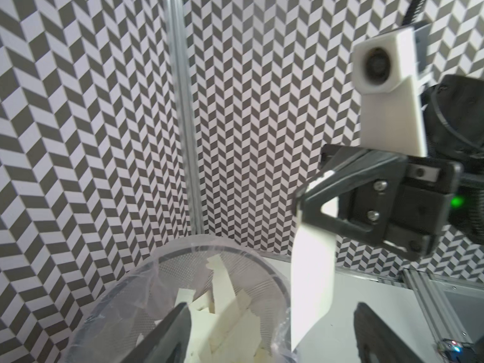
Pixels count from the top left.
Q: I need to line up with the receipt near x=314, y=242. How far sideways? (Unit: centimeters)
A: 3.8 cm right
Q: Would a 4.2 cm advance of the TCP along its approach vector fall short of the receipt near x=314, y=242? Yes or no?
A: yes
